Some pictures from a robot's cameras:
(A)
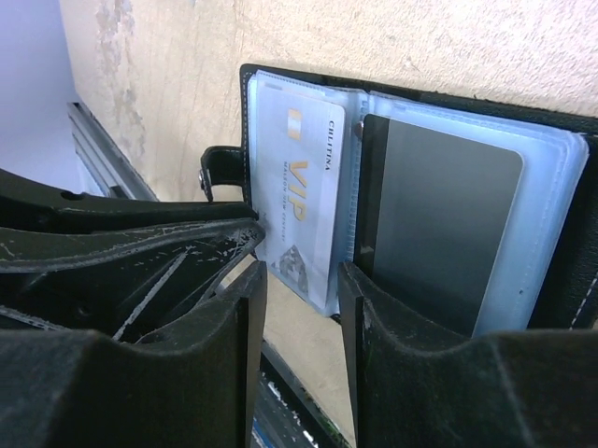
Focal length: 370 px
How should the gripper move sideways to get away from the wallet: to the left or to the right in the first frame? left
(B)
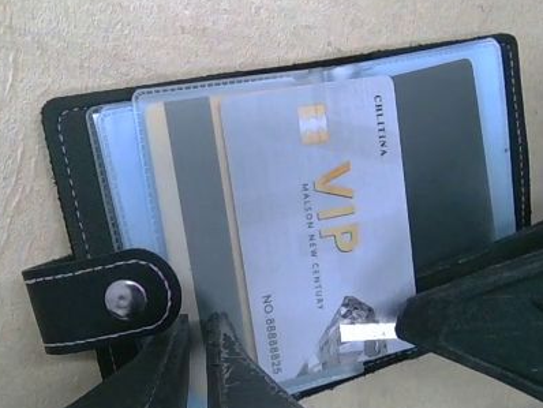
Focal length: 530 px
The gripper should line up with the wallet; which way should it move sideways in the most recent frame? left
